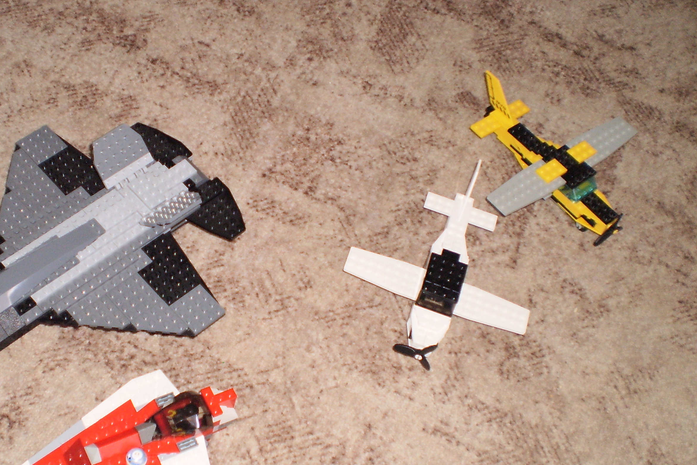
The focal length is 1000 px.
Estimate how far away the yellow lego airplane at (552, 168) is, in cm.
93.2
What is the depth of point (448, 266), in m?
0.83
